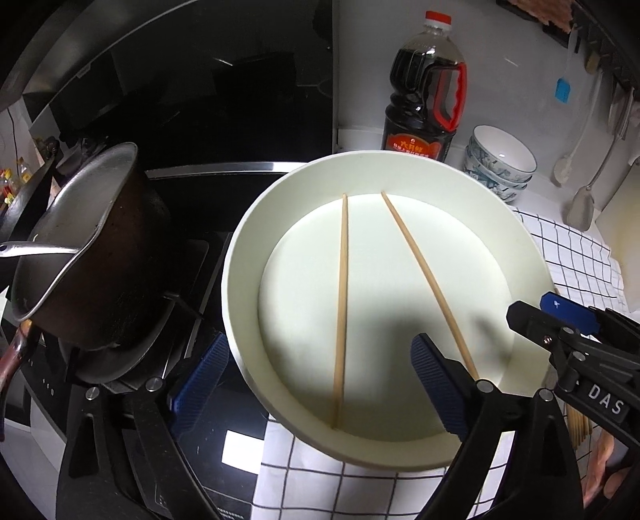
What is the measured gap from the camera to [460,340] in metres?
0.185

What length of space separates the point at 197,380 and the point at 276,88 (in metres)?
0.323

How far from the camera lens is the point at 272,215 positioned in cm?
22.4

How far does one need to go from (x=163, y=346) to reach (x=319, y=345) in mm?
161

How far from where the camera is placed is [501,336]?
18.6 cm

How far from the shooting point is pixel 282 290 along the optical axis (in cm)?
21.9

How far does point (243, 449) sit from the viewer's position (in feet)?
0.519

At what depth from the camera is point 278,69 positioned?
22.6 cm

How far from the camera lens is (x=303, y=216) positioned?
264 millimetres

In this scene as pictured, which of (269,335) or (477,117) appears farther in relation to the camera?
(477,117)

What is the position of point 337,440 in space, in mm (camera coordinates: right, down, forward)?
(11, 109, 127)

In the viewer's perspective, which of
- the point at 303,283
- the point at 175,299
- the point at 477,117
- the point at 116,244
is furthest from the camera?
the point at 477,117

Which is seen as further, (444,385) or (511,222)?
(511,222)

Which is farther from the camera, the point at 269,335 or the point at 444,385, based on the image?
the point at 269,335

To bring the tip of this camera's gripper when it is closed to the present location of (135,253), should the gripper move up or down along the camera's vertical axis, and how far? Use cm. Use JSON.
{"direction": "up", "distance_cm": 4.5}

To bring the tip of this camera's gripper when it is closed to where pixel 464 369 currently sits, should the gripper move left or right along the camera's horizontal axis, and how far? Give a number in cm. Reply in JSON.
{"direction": "right", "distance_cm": 5.5}

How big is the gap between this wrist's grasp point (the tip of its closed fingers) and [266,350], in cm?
8.0

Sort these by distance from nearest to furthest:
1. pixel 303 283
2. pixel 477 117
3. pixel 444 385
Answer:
pixel 444 385 < pixel 303 283 < pixel 477 117

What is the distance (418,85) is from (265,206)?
8.71 inches

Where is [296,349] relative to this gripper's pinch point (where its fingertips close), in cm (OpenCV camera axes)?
(-1.9, 3.1, 6.0)

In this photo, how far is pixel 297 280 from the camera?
0.735 ft

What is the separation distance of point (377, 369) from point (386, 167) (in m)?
0.211

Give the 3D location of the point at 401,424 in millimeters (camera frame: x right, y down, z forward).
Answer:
(62, 120, 153)

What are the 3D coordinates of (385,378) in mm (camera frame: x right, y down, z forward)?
(51, 87, 175)

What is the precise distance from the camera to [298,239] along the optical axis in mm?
248

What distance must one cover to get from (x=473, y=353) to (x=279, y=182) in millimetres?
236

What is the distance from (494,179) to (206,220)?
1.339 ft
